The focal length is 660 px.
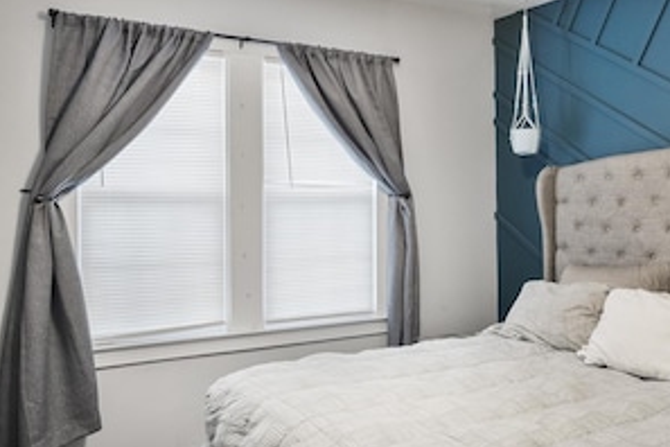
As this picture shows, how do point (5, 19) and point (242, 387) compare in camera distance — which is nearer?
point (242, 387)

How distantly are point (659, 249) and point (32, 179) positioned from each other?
9.67ft

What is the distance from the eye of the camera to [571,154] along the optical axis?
3.73m

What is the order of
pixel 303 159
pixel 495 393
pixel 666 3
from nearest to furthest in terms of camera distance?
pixel 495 393, pixel 666 3, pixel 303 159

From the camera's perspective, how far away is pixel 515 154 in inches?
161

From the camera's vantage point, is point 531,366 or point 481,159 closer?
point 531,366

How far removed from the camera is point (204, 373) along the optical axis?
11.5 feet

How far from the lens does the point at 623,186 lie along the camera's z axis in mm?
3276

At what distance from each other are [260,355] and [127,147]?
4.17 ft

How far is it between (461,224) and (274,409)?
2.32 metres

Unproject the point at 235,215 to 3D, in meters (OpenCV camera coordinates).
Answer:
(-0.50, -0.04, 3.55)

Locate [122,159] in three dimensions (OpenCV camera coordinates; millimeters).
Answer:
(-1010, -317, 3333)

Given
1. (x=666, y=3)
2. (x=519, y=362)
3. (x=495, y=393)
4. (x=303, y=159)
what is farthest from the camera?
(x=303, y=159)

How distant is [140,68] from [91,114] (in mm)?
315

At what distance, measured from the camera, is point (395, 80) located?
12.9 feet

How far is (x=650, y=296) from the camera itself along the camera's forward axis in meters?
2.57

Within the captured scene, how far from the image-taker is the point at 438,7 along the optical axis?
406 cm

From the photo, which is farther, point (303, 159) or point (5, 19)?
point (303, 159)

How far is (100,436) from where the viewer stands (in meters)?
3.27

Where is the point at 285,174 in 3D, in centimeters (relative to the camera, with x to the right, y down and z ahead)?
(-26, -27, 370)

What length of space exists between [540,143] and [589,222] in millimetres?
681

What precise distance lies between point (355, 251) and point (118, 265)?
1.30 metres

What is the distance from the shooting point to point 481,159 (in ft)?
13.9
